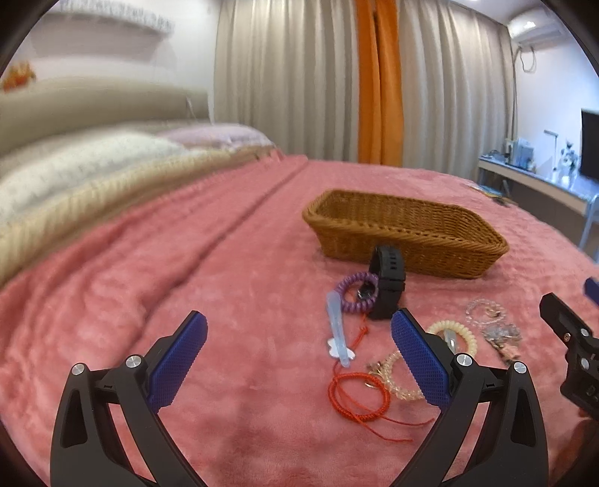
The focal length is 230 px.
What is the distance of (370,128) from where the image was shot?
1.770m

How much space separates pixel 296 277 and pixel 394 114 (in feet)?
6.686

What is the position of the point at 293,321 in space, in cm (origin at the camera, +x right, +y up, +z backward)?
(-0.5, -6.7, -20.5)

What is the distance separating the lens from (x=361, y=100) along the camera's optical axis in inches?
65.74

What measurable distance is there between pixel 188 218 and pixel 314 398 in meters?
0.404

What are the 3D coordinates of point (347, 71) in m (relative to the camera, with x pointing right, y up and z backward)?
(0.425, 1.558, -1.559)

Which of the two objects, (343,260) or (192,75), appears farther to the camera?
(192,75)

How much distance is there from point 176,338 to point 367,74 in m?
2.240

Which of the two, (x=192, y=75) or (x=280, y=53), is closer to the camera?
(x=192, y=75)

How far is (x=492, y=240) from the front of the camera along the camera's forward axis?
0.799 feet

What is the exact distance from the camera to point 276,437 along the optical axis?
0.106 meters

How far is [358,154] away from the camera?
190.3cm

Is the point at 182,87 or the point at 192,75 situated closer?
the point at 182,87

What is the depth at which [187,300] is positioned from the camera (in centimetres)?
22.2

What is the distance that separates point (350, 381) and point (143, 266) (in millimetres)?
270

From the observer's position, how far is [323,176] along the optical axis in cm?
89.5

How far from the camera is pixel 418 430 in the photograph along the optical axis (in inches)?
3.95

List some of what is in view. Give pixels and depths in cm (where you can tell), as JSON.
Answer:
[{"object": "black watch", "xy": [387, 283], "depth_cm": 18.9}, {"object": "empty wicker basket", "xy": [404, 232], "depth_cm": 24.1}, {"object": "purple coil band", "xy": [353, 292]}, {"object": "pale blue hair clip", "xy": [337, 333], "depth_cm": 19.1}, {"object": "red cord bracelet", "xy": [359, 397]}]
